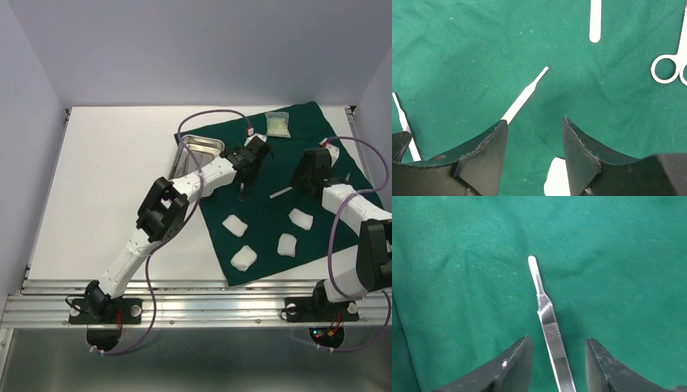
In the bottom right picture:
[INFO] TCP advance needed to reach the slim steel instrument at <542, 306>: 24 millimeters
